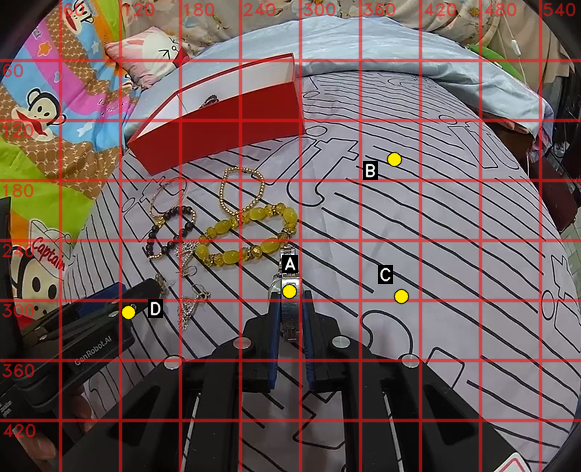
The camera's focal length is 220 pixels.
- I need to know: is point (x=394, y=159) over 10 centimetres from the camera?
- yes
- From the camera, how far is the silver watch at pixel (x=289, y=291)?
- 11.7 centimetres from the camera.
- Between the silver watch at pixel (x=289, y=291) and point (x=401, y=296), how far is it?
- ~7.2 centimetres
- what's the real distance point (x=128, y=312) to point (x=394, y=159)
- Roughly 24.7 centimetres in a straight line.
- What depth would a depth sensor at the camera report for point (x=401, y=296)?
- I'd estimate 12.9 centimetres.
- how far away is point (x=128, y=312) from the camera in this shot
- Estimated at 11.4 centimetres.
